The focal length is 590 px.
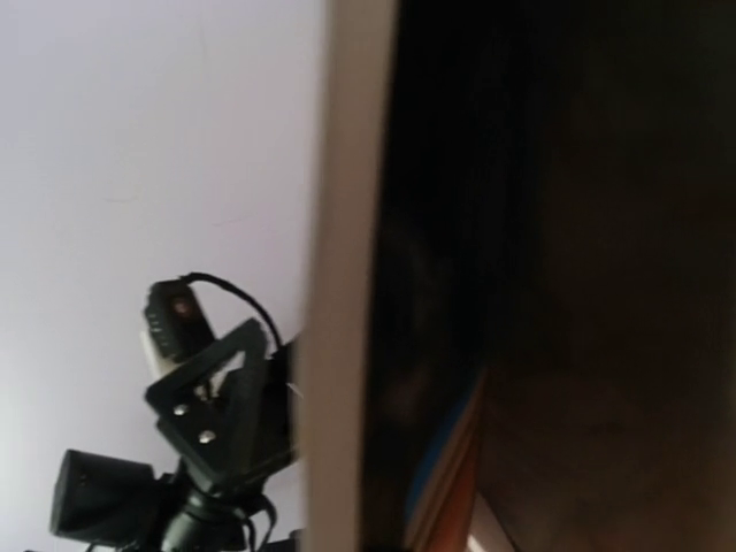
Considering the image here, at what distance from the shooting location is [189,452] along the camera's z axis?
0.960 ft

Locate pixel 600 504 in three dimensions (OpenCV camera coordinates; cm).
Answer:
(8.8, 8.4, 19.9)

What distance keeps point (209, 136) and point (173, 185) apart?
0.227ft

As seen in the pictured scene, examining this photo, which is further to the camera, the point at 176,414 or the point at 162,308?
the point at 162,308

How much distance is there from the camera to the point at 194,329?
1.279 ft

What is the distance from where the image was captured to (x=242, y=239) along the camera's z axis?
2.183 ft

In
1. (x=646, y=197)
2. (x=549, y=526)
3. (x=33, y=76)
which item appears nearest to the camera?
(x=646, y=197)

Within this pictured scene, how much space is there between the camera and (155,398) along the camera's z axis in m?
0.302

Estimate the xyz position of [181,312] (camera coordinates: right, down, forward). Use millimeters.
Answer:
(-123, 24, 388)

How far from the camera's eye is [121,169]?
622 millimetres

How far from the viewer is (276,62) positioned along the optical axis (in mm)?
619

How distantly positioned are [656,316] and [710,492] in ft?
0.173

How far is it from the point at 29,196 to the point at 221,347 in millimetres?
457

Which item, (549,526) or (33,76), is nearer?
(549,526)

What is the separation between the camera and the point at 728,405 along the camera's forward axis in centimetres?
13.3

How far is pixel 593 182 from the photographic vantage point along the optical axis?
0.622 ft

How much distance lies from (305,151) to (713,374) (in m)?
0.560

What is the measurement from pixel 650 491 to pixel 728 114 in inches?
4.57

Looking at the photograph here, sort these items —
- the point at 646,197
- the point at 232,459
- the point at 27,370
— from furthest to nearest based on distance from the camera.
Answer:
the point at 27,370, the point at 232,459, the point at 646,197

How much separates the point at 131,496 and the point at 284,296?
0.360 m

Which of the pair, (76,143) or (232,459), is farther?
(76,143)

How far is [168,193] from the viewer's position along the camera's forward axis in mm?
637

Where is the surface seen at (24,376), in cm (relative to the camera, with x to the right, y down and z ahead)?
(-42.0, 12.5, 66.4)
